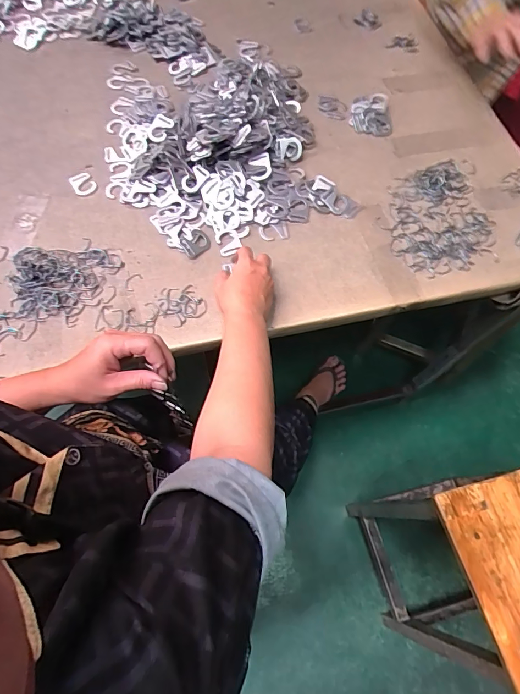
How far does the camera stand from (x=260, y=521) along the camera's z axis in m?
0.28

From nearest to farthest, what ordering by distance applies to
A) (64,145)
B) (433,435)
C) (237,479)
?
(237,479), (64,145), (433,435)

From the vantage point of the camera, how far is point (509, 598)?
59.6 cm

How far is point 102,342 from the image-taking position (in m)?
0.41

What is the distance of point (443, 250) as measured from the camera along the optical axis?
63.7 centimetres

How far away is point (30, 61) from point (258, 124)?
1.658 ft

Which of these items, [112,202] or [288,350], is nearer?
[112,202]

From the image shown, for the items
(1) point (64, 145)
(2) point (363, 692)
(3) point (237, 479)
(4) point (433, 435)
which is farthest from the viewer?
(4) point (433, 435)

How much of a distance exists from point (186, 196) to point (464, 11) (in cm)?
64.5

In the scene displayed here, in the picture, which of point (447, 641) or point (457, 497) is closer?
point (457, 497)

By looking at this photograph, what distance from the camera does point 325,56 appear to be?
0.85m

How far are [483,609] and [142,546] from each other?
0.57 metres

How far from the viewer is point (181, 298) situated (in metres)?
0.59

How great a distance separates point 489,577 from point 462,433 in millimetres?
820

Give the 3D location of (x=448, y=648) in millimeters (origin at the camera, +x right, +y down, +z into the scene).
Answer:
(352, 564, 774)

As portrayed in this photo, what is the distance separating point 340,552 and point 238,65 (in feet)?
4.02

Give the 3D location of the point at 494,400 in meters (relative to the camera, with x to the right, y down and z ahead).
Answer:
(0.789, 0.180, 1.389)

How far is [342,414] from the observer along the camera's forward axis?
135.1cm

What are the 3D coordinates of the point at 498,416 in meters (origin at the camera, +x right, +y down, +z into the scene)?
(0.799, 0.231, 1.387)

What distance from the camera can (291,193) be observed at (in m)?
0.67

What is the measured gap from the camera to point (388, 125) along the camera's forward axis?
757 mm

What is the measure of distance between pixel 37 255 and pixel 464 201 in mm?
670

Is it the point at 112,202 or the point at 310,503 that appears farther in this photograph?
the point at 310,503
